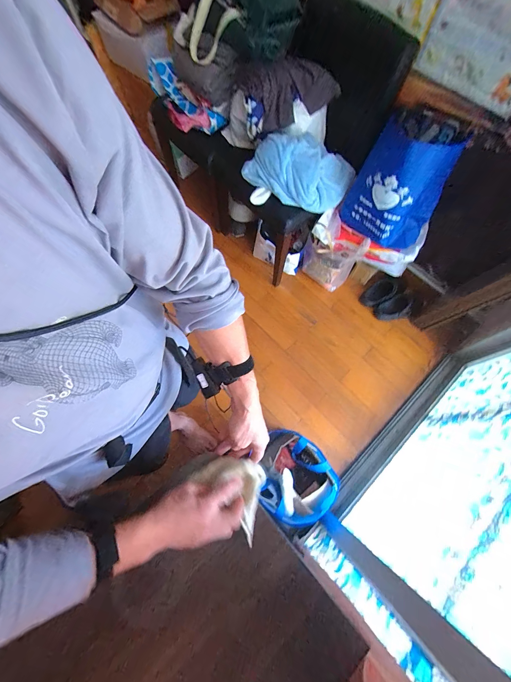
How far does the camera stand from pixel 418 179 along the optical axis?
0.95m

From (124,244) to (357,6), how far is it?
55.98 inches

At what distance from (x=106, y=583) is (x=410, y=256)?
4.633 feet

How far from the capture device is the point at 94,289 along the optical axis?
0.25m

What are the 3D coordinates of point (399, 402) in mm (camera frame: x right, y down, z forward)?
(709, 300, 1344)

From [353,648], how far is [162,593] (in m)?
0.34

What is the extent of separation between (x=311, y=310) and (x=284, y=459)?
0.78 metres

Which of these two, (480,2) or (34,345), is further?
(480,2)

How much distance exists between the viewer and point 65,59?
15.2 centimetres

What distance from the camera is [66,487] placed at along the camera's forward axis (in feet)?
1.47

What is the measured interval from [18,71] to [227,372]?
0.36 m

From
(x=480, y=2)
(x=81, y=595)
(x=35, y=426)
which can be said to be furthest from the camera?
(x=480, y=2)

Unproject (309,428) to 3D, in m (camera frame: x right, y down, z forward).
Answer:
(0.265, 0.427, 1.341)

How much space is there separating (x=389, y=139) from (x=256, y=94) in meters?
0.56

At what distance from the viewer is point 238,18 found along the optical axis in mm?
1034

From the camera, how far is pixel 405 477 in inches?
42.07

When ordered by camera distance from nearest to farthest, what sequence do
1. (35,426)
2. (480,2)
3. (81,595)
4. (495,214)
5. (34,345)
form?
(34,345)
(35,426)
(81,595)
(480,2)
(495,214)

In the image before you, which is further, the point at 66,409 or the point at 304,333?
the point at 304,333

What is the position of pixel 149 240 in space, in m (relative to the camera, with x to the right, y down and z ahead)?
(-0.105, -0.100, 0.272)

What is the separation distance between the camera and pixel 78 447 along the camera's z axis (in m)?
0.34

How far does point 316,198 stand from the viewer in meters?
1.09

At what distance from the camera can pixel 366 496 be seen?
44.19 inches

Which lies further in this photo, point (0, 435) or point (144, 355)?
point (144, 355)
